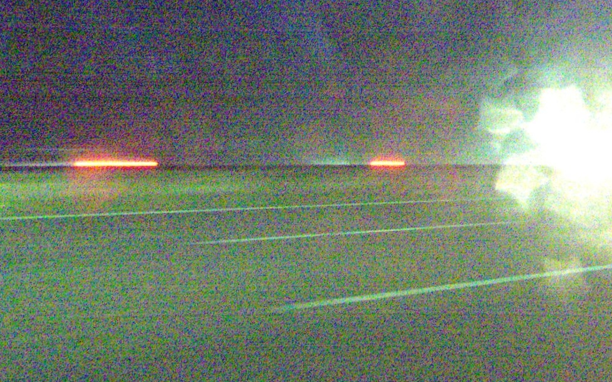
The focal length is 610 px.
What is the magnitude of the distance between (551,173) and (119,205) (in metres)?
12.7

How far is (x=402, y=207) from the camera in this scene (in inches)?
509

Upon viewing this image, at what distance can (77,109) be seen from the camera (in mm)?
45330

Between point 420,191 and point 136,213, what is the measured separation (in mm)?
7437

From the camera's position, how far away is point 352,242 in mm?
8869

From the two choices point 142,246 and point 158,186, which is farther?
point 158,186

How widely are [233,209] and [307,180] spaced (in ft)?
10.7

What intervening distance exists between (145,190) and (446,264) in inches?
314

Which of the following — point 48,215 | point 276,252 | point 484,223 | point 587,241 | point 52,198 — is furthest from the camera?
point 52,198

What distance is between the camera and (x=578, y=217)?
1153 centimetres

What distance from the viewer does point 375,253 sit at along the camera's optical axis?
26.7 ft

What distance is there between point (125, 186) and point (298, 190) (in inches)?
153

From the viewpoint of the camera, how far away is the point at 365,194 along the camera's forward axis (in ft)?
50.3

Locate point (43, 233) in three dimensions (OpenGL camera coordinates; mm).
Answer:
(-3804, -580, -9586)

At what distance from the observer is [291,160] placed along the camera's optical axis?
1809 centimetres

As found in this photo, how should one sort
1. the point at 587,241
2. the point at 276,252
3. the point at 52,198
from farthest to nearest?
the point at 52,198 → the point at 587,241 → the point at 276,252

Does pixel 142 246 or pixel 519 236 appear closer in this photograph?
pixel 142 246

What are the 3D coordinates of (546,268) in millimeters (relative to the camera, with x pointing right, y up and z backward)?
(2847, -884, -7083)

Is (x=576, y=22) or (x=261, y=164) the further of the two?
(x=576, y=22)

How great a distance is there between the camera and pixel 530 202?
14171mm

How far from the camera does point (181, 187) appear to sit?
13.9m

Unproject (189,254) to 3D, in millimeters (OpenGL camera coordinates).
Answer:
(-1422, -751, -7965)

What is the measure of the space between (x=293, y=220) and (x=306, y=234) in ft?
4.42
